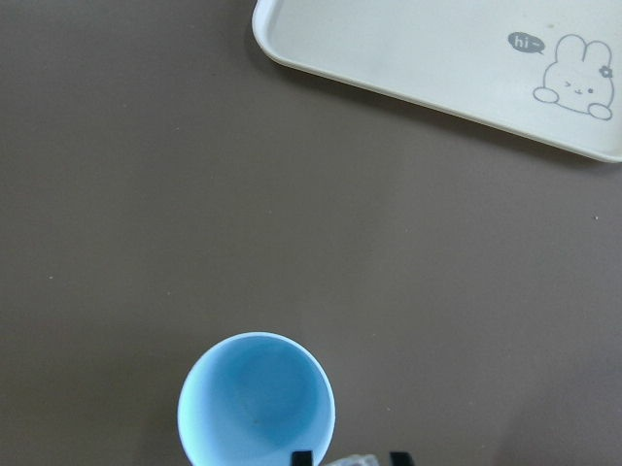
What's the depth to the spot at pixel (160, 147)?
Options: 33.0 centimetres | 124.2 centimetres | 64.0 centimetres | 17.0 centimetres
33.0 centimetres
Measure how far the spot at pixel (397, 133) and the spot at pixel (285, 41) are from each other.
Options: 11.2 centimetres | 22.5 centimetres
11.2 centimetres
Has the spot at pixel (527, 50) got more than 80 centimetres of space between it and the camera?
Options: Yes | No
No
Estimate the real-world distance between the spot at pixel (538, 140) and the spot at pixel (363, 411).
Options: 14.6 centimetres | 9.4 centimetres | 22.8 centimetres
22.8 centimetres
what depth is the spot at pixel (538, 140) at
Options: 20.7 centimetres | 50.8 centimetres | 79.6 centimetres | 32.5 centimetres
32.5 centimetres
From the spot at pixel (527, 50), how far is the spot at pixel (450, 379)?
Options: 8.5 centimetres | 42.9 centimetres | 14.5 centimetres | 25.0 centimetres
25.0 centimetres
